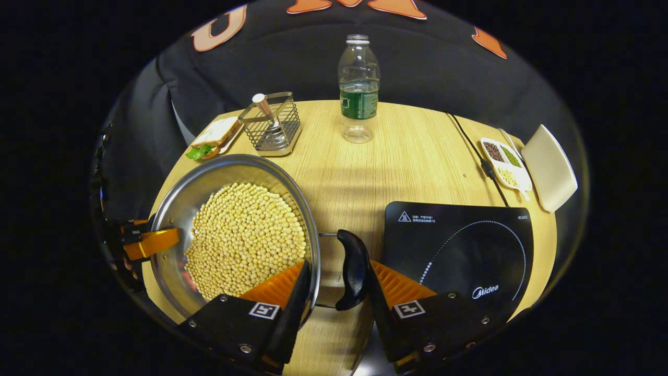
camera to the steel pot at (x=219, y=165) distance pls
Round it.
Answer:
About 0.18 metres.
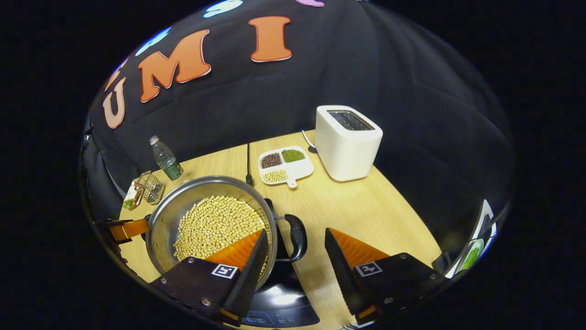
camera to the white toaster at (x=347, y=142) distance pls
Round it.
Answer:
About 0.27 metres.
